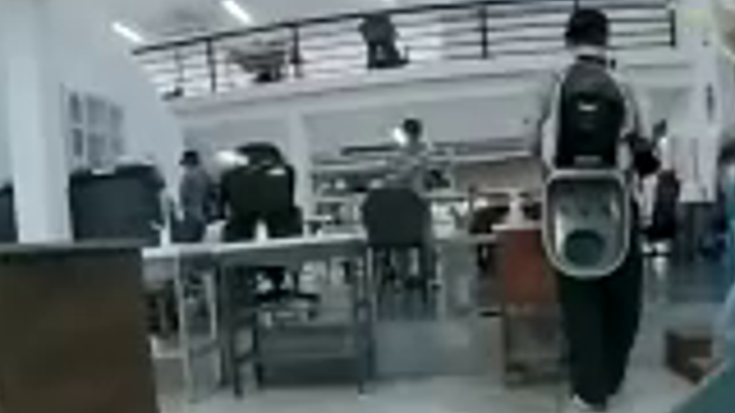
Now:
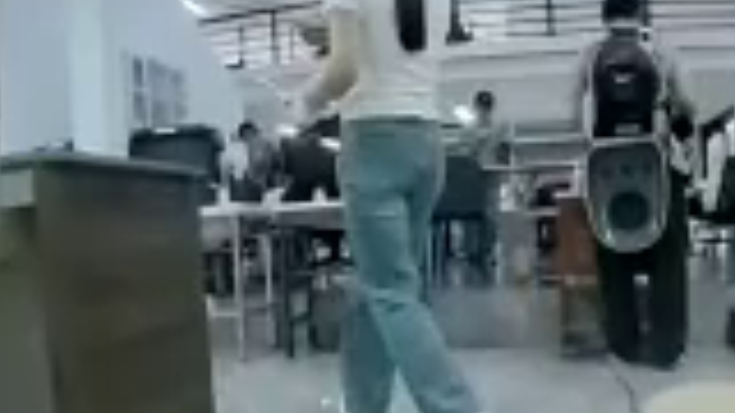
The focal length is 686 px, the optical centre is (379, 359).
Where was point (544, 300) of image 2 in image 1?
[487, 329]
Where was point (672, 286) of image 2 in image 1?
[630, 313]
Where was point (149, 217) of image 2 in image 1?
[96, 297]
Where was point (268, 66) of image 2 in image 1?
[206, 94]
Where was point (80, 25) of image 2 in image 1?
[16, 65]
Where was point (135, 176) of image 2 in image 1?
[82, 257]
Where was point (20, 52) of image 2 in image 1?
out of view
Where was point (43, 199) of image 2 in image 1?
out of view
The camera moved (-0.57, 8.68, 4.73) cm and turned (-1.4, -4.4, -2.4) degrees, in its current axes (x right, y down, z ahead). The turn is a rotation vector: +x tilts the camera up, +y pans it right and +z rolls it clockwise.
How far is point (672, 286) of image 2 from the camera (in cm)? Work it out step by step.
Same point in image 1: (630, 313)
Lens distortion: too large to triangulate
Estimated depth ≈ 290.2 cm
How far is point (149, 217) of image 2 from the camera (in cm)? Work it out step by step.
Same point in image 1: (96, 297)
Lens distortion: too large to triangulate
Estimated depth ≈ 120.8 cm
